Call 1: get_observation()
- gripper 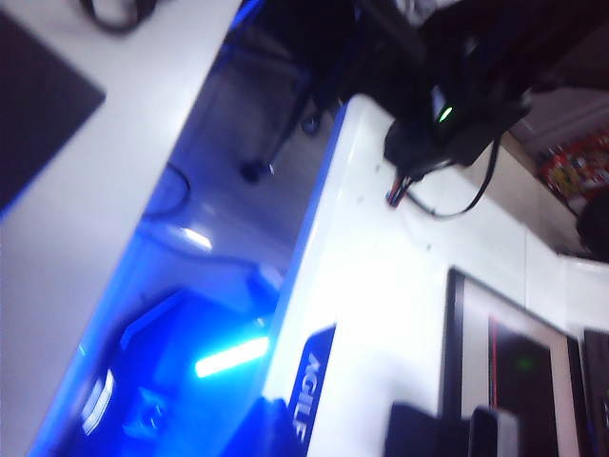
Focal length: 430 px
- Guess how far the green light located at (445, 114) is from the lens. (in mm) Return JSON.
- {"value_mm": 366}
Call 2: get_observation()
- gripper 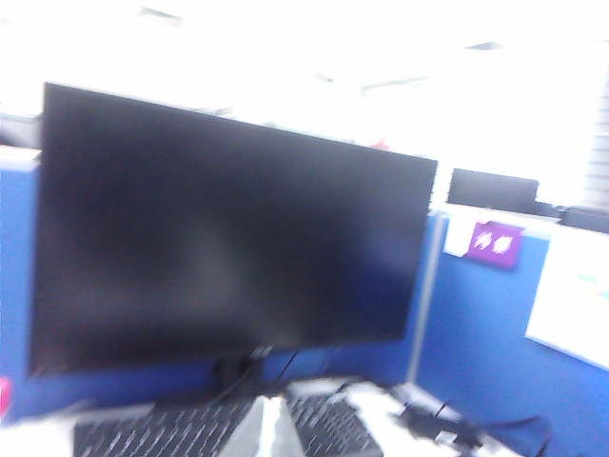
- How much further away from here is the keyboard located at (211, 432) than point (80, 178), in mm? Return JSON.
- {"value_mm": 137}
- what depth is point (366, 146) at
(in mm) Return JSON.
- {"value_mm": 683}
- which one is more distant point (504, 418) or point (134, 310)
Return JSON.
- {"value": "point (504, 418)"}
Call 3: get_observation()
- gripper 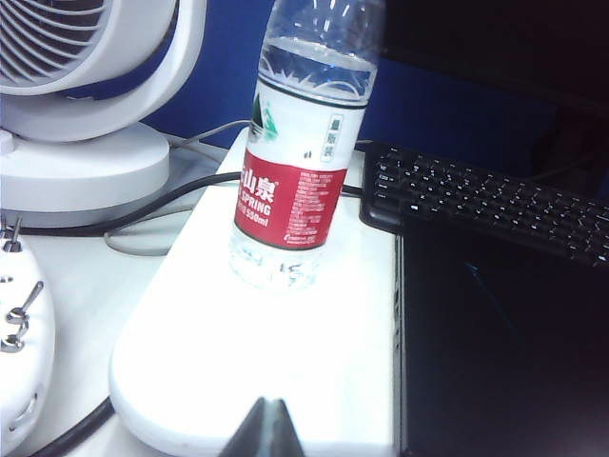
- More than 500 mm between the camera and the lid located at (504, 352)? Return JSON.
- {"value": false}
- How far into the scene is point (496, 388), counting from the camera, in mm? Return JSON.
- {"value_mm": 218}
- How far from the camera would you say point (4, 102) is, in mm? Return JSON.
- {"value_mm": 358}
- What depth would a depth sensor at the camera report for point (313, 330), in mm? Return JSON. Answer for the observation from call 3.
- {"value_mm": 250}
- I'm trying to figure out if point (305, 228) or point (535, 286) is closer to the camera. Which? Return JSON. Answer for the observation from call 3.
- {"value": "point (305, 228)"}
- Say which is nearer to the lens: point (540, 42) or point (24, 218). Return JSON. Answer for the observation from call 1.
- {"value": "point (24, 218)"}
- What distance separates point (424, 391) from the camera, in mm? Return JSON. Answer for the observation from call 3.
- {"value_mm": 206}
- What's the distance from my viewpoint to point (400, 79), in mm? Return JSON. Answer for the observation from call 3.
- {"value_mm": 547}
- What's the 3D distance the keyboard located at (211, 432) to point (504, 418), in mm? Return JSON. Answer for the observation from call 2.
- {"value_mm": 595}
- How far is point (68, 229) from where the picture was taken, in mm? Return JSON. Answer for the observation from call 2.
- {"value_mm": 500}
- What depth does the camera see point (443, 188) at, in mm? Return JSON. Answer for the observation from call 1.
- {"value_mm": 552}
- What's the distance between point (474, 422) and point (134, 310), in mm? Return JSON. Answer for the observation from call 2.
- {"value_mm": 755}
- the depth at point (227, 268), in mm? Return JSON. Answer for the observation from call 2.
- {"value_mm": 612}
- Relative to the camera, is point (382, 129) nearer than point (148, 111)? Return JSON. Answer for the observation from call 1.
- {"value": false}
